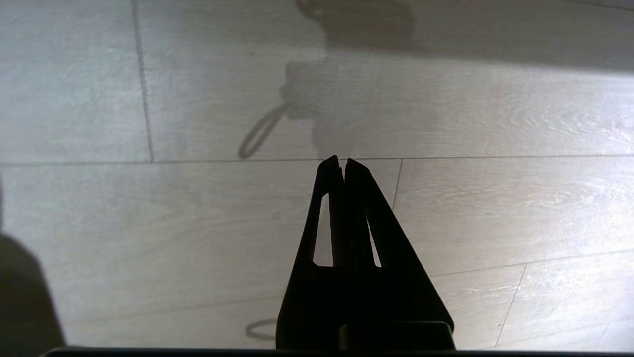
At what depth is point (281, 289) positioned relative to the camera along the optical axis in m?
0.413
